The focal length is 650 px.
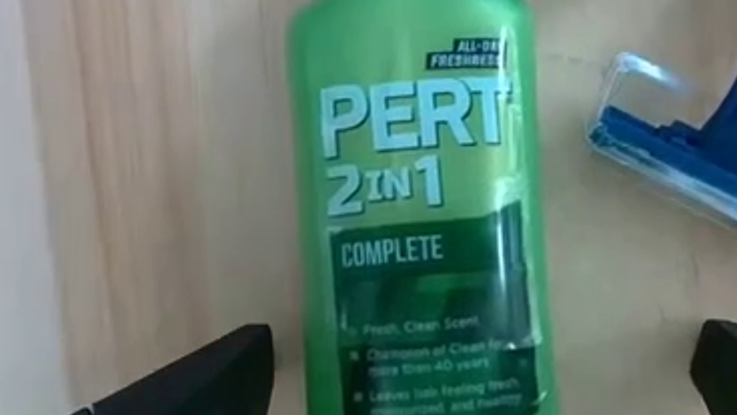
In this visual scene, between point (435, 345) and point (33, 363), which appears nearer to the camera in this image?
point (435, 345)

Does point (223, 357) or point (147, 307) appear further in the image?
point (147, 307)

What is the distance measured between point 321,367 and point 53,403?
6.0 cm

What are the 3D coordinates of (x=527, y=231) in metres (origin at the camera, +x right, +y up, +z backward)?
(0.021, -0.003, -0.084)

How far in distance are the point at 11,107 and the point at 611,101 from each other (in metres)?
0.10

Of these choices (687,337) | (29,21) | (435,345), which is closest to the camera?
(435,345)

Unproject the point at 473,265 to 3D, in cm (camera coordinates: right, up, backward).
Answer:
(1.3, -0.7, -8.1)

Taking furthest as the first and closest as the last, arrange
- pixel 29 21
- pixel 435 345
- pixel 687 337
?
1. pixel 29 21
2. pixel 687 337
3. pixel 435 345

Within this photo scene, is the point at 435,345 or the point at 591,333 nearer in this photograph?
the point at 435,345

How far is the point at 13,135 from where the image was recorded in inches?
4.81

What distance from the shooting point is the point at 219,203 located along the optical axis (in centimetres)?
11.5

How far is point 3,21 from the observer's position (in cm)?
12.4

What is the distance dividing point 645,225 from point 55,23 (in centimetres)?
10.8

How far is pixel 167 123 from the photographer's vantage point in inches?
4.64

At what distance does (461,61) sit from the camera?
8.5cm

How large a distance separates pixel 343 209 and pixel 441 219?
13mm

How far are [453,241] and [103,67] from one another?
0.244 ft

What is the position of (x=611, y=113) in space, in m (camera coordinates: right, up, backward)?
(0.039, 0.015, -0.101)

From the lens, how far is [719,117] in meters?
0.10

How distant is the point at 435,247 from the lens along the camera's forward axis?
3.19 inches

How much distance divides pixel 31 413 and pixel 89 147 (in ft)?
0.16

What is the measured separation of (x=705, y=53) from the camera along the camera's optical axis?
0.10 meters

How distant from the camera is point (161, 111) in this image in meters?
0.12
